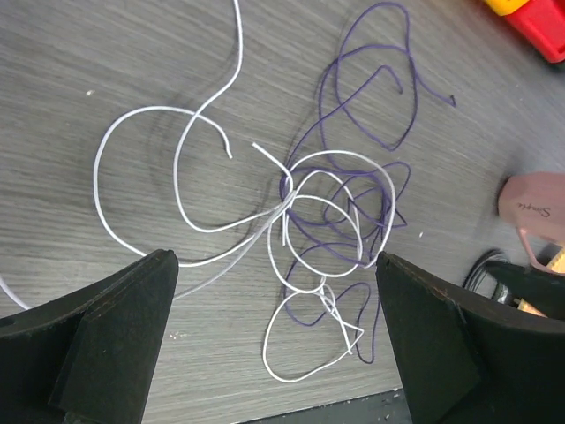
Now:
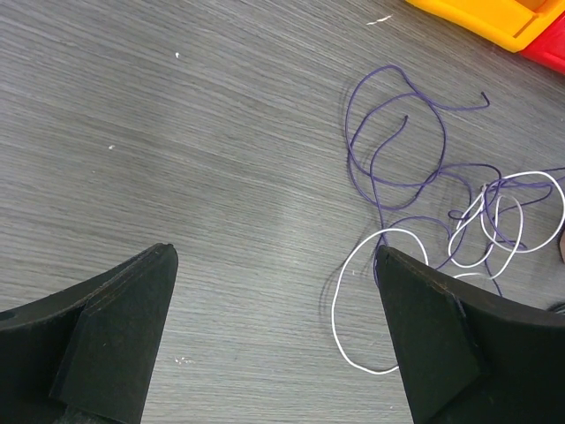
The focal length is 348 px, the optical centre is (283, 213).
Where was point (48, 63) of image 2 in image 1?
out of view
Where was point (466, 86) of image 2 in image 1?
[452, 46]
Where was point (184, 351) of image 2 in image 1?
[179, 325]
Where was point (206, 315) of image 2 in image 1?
[202, 286]
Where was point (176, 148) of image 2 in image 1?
[170, 98]
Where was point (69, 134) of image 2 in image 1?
[30, 72]
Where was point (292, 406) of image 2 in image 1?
[280, 363]
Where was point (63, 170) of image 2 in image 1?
[25, 122]
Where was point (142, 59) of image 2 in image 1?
out of view
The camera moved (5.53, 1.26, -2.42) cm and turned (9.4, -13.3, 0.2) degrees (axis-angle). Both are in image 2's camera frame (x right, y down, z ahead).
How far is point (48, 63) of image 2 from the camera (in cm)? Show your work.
In image 1: out of view, so can't triangulate
Depth ≈ 19.9 cm
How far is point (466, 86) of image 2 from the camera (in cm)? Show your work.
In image 1: (452, 46)
Lens distortion: small
With the camera's turn undone = (452, 46) rotated by (-9.4, 13.3, -0.2) degrees = (549, 92)
Parallax in x = 549 − 466 = 83 px
Pixels from centre = 549 − 283 = 266 px
Depth = (focal length × move right − pixels from centre × move ahead) ÷ parallax = (348 × 5.53 − 266 × (-2.42)) ÷ 83 = (1924.44 − (-643.72)) ÷ 83 = 2568.16 ÷ 83 = 30.9 cm
